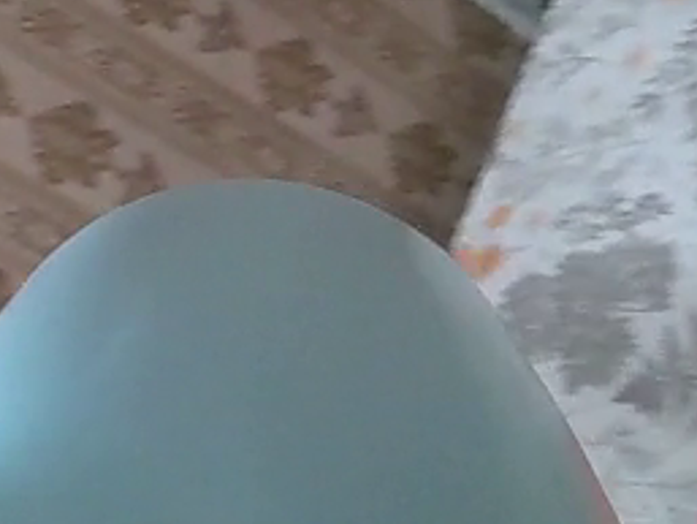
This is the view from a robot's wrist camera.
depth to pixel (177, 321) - 9 cm.
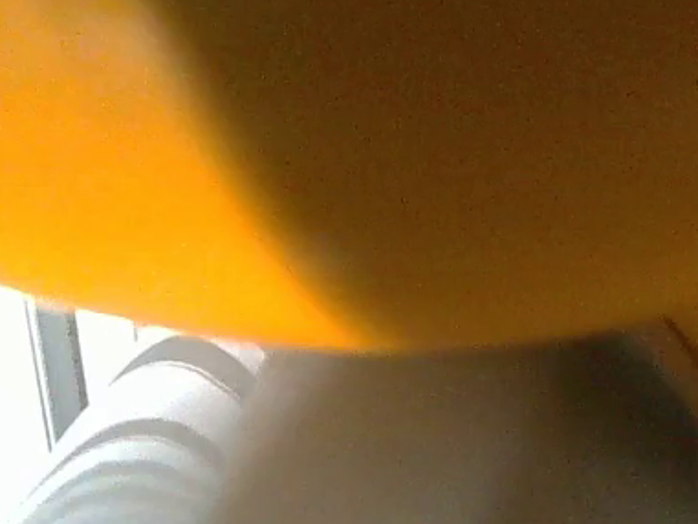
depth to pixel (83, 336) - 13 cm.
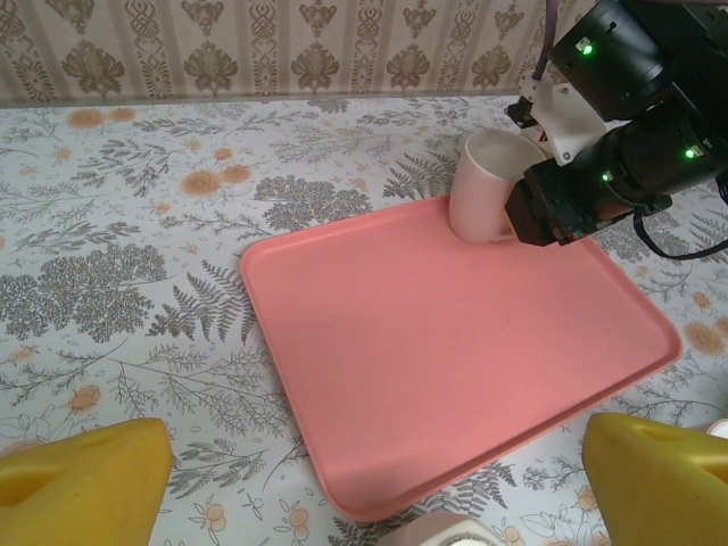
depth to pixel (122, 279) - 40 cm.
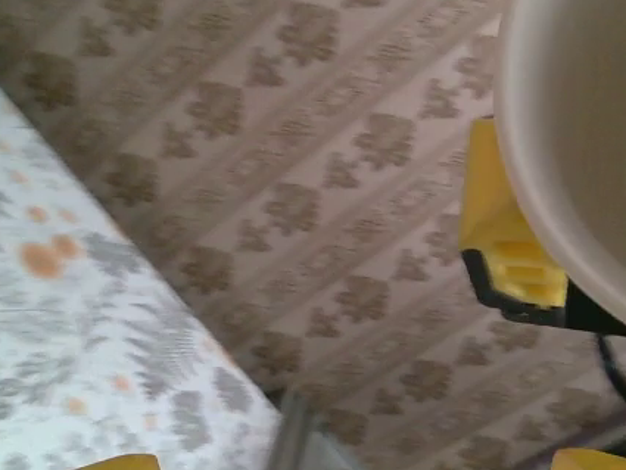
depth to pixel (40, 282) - 51 cm.
